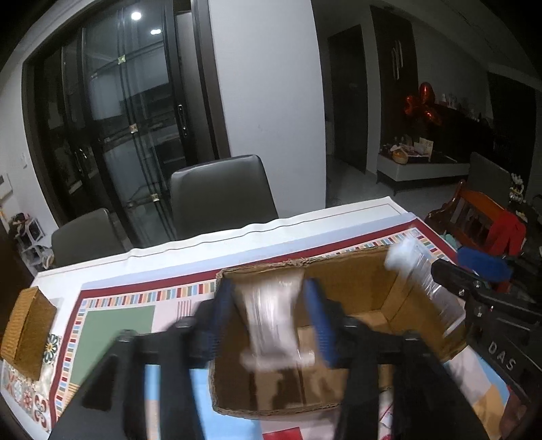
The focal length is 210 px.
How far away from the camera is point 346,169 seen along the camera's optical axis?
8.966 feet

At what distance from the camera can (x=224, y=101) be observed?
956 mm

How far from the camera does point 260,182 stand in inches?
29.91

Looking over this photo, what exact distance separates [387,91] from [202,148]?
81.79 inches

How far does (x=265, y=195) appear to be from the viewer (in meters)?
0.771

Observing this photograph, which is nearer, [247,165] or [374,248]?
[374,248]

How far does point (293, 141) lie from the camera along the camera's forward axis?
1166 millimetres

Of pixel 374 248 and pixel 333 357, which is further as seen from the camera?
pixel 374 248

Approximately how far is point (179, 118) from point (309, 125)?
0.778m

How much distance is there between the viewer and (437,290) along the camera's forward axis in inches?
6.35

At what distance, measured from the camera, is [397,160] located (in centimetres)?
180.3

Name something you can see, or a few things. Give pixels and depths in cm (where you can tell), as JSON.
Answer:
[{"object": "open cardboard box", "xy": [356, 274], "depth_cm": 23.2}, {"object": "blurred clear plastic snack packet", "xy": [271, 325]}, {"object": "wicker basket", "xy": [27, 328]}]

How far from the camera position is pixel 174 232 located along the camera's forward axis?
147.6cm

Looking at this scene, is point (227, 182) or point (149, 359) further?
point (227, 182)

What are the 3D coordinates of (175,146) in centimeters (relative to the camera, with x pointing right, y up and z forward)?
(-58.5, 52.9, 114.0)

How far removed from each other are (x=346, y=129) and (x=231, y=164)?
269.6 cm

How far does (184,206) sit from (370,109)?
2.438 m

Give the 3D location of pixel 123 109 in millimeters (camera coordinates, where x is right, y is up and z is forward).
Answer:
(-906, 755, 901)
